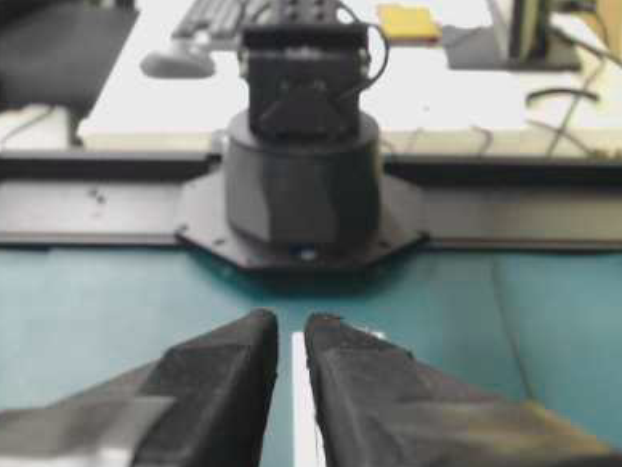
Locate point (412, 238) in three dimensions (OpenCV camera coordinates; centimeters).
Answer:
(7.8, 0.4, 79.9)

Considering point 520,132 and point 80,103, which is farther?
point 80,103

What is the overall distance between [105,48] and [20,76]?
15.9 centimetres

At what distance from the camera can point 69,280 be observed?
0.779m

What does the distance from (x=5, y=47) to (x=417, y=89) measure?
37.36 inches

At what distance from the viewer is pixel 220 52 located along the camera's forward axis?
4.429ft

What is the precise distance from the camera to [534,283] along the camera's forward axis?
789 millimetres

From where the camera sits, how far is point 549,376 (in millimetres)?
678

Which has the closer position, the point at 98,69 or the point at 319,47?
the point at 319,47

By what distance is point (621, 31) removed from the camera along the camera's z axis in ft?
7.593

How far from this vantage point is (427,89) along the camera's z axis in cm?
123.5

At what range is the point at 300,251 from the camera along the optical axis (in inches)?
29.93

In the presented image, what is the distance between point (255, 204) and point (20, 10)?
1.379 meters

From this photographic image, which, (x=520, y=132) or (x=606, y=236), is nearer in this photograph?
(x=606, y=236)

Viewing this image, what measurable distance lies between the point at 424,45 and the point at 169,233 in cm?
66.0

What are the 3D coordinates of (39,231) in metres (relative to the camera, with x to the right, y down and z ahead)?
(-0.217, -0.001, 0.831)

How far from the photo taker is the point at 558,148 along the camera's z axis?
3.727 feet
